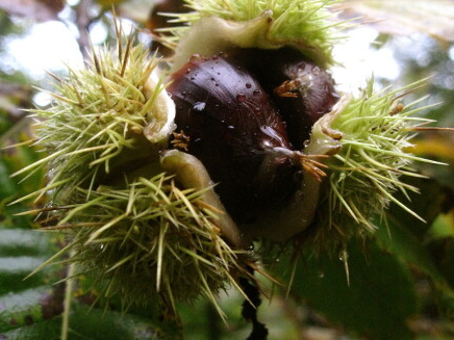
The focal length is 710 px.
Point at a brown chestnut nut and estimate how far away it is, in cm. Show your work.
Position in the image: (233, 135)
Edge pixels: (192, 58), (275, 208)
Size in the image = sqrt((275 - 192)^2 + (208 - 58)^2) = 171 px
Physical size: about 2.8 cm
Distance = focal length * physical size / size in the image = 710 * 2.8 / 171 = 11.6 cm
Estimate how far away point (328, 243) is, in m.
0.12
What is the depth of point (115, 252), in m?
0.11
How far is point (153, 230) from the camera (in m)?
0.11
